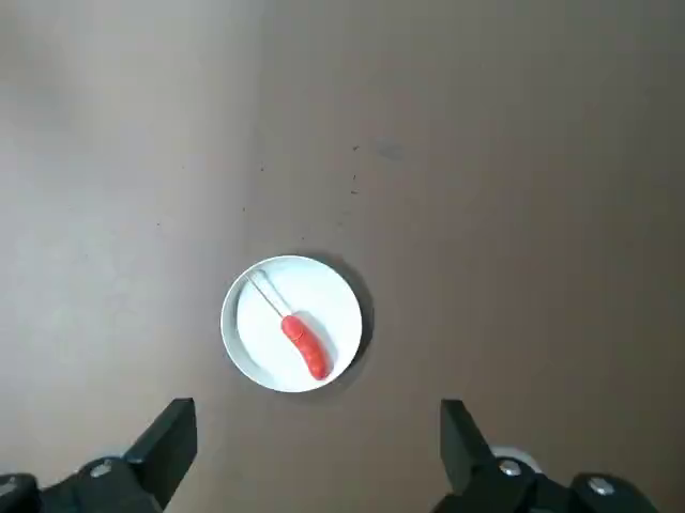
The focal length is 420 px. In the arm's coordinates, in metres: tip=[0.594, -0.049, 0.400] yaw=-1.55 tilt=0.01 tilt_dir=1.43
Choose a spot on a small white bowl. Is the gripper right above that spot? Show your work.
Small white bowl: pixel (315, 293)
Going straight down, the gripper lands at: (342, 266)
Offset right in the image: about -0.037 m
Offset up in the image: about -0.035 m
Image right, in the arm's axes = (cos(yaw), sin(yaw)) = (cos(-1.55), sin(-1.55)) = (0.021, -1.000)
Image up, in the arm's axes = (-sin(yaw), cos(yaw)) = (1.000, 0.021)
Move = offset right * image right + offset up * image up = -0.037 * (0.021, -1.000) + (-0.035) * (1.000, 0.021) = (-0.036, 0.036) m
Target = tip + move = (0.594, -0.049) + (-0.036, 0.036) = (0.558, -0.013) m
Distance to move = sqrt((-0.036)^2 + 0.036^2) = 0.051 m
Lined up (within 0.02 m)? 0.051 >= 0.02, so no
